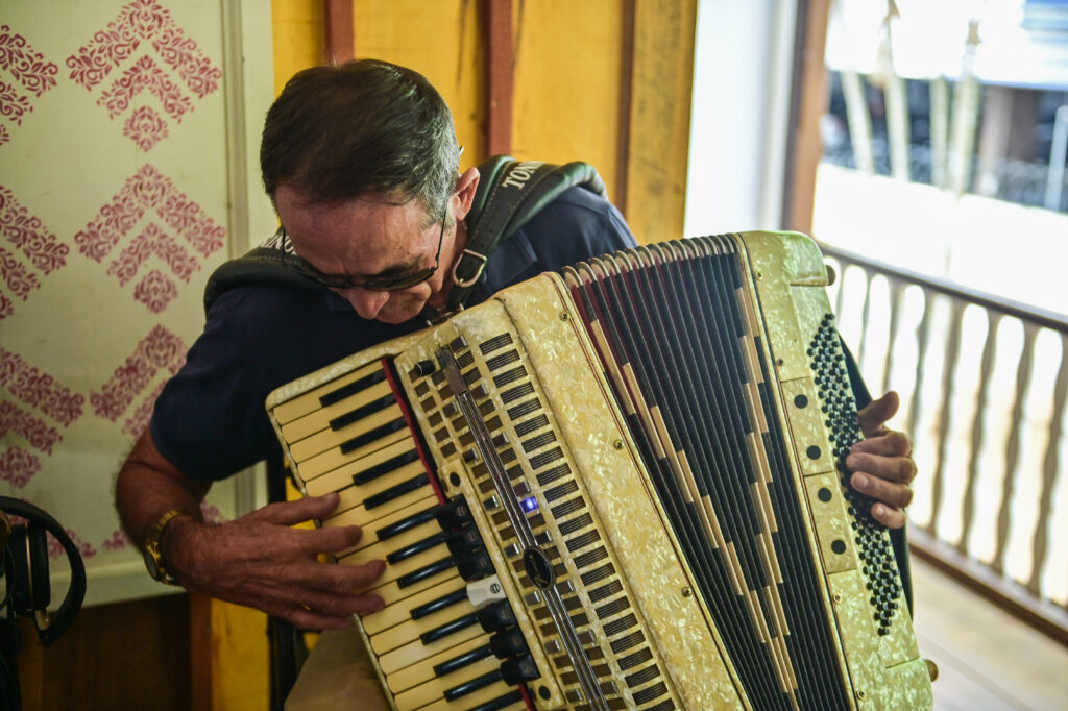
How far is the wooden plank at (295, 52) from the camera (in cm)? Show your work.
Edges: (274, 0), (277, 93)
Physical size: about 19.2 cm
Size in pixels = sqrt((277 - 274)^2 + (93 - 0)^2) = 93 px
Focal length: about 930 px
Distance from the camera = focal length * physical size / size in pixels = 930 * 19.2 / 93 = 192.0 cm
